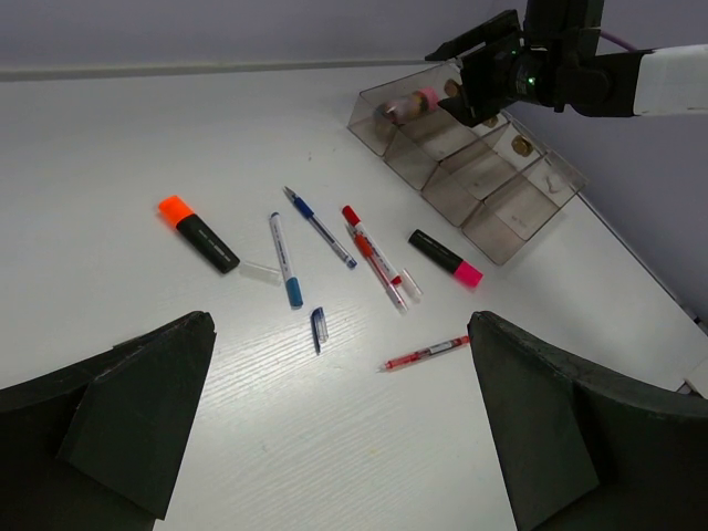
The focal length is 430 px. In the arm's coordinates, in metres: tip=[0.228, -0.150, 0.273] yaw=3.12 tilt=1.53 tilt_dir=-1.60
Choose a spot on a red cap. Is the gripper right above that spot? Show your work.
Red cap: at (350, 215)
Where the gripper would land: (250, 474)
Gap right in the picture ~ 0.078 m
Gap up in the picture ~ 0.306 m
Picture right, in the arm's axes = (cos(yaw), sin(yaw)) = (cos(3.12), sin(3.12)) = (-1.000, 0.022)
Picture up, in the arm's axes = (-sin(yaw), cos(yaw)) = (-0.022, -1.000)
Move = gap right * picture right + gap up * picture up = 0.078 * (-1.000, 0.022) + 0.306 * (-0.022, -1.000) = (-0.085, -0.304) m
New position = tip + move = (0.228, -0.150) + (-0.085, -0.304) = (0.143, -0.454) m
Distance to move = sqrt((-0.085)**2 + (-0.304)**2) = 0.316 m
Lined up (within 0.02 m)? 0.316 >= 0.02, so no
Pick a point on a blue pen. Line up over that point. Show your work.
Blue pen: at (301, 205)
Where the gripper would land: (250, 474)
Gap right in the picture ~ 0.015 m
Gap up in the picture ~ 0.302 m
Picture right, in the arm's axes = (cos(yaw), sin(yaw)) = (cos(3.12), sin(3.12)) = (-1.000, 0.022)
Picture up, in the arm's axes = (-sin(yaw), cos(yaw)) = (-0.022, -1.000)
Move = gap right * picture right + gap up * picture up = 0.015 * (-1.000, 0.022) + 0.302 * (-0.022, -1.000) = (-0.022, -0.302) m
New position = tip + move = (0.228, -0.150) + (-0.022, -0.302) = (0.206, -0.452) m
Distance to move = sqrt((-0.022)**2 + (-0.302)**2) = 0.303 m
Lined up before moving (within 0.02 m)? 0.303 >= 0.02, so no
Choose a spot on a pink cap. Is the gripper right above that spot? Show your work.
Pink cap: at (468, 276)
Where the gripper would land: (250, 474)
Gap right in the picture ~ 0.235 m
Gap up in the picture ~ 0.245 m
Picture right, in the arm's axes = (cos(yaw), sin(yaw)) = (cos(3.12), sin(3.12)) = (-1.000, 0.022)
Picture up, in the arm's axes = (-sin(yaw), cos(yaw)) = (-0.022, -1.000)
Move = gap right * picture right + gap up * picture up = 0.235 * (-1.000, 0.022) + 0.245 * (-0.022, -1.000) = (-0.240, -0.240) m
New position = tip + move = (0.228, -0.150) + (-0.240, -0.240) = (-0.012, -0.390) m
Distance to move = sqrt((-0.240)**2 + (-0.240)**2) = 0.339 m
Lined up (within 0.02 m)? 0.339 >= 0.02, so no
